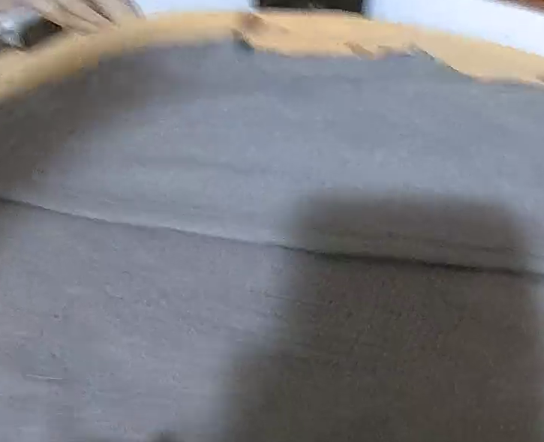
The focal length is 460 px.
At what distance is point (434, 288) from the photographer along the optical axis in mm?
158

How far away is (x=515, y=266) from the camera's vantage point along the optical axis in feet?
0.522

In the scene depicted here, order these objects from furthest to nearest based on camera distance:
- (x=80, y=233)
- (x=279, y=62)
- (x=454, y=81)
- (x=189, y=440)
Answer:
(x=279, y=62), (x=454, y=81), (x=80, y=233), (x=189, y=440)

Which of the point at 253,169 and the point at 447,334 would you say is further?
the point at 253,169

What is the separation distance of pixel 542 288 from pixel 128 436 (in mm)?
153

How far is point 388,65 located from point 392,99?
0.061m

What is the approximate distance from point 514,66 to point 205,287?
32.8 cm

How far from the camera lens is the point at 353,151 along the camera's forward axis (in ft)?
0.761

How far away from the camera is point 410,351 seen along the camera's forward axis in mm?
140

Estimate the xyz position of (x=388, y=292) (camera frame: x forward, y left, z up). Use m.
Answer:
(0.160, -0.041, -0.025)

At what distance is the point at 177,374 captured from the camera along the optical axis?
5.73 inches

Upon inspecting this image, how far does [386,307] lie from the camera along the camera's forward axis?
155 mm

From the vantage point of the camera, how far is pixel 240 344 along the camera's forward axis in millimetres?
151

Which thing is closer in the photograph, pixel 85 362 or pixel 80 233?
pixel 85 362

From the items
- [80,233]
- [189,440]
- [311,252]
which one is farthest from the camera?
[80,233]

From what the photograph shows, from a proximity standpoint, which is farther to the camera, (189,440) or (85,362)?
(85,362)

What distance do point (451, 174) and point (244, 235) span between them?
10.1 cm

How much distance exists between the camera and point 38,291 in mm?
187

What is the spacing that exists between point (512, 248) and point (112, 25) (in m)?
0.561

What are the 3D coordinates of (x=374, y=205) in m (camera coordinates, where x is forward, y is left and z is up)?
(0.197, -0.043, 0.007)

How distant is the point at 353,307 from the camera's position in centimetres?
15.7

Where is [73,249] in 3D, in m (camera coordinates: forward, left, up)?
(0.205, 0.093, -0.009)

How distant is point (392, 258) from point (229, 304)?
6.3cm
